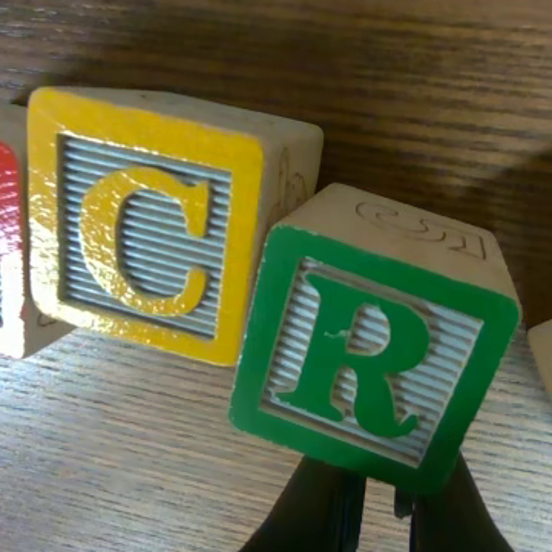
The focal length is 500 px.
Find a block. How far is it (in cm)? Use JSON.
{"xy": [384, 315], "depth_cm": 6.0}
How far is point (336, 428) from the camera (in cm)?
6.6
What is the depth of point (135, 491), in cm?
11.7
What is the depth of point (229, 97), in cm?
8.4
